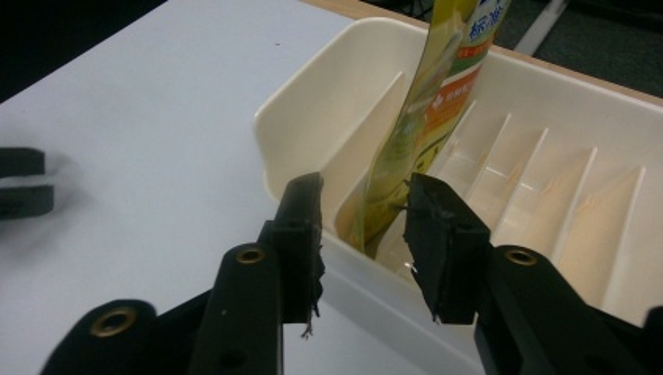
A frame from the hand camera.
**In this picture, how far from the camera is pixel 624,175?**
It's 20.9 centimetres away.

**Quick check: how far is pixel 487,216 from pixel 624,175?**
Best guess: 8.3 centimetres.

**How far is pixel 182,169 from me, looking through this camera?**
Somewhere near 28.6 centimetres.

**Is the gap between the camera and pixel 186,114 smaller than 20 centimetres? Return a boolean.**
False

